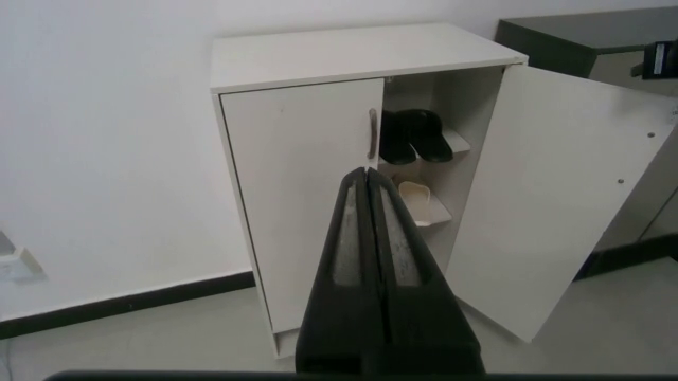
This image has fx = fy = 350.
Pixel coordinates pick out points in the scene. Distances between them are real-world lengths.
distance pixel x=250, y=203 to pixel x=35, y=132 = 45.2 centimeters
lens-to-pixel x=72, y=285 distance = 86.2 centimeters
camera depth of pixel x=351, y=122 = 50.4 centimeters
